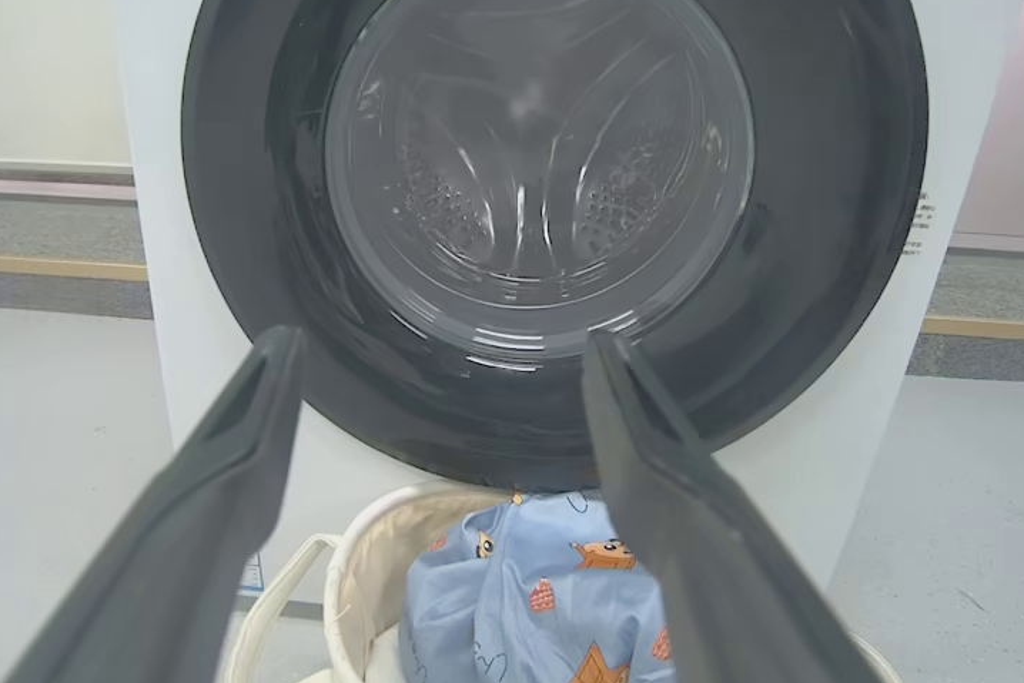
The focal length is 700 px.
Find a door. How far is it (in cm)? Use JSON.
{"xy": [556, 119], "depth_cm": 51.2}
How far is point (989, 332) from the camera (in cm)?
119.5
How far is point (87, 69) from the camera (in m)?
1.44
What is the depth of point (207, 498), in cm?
8.0
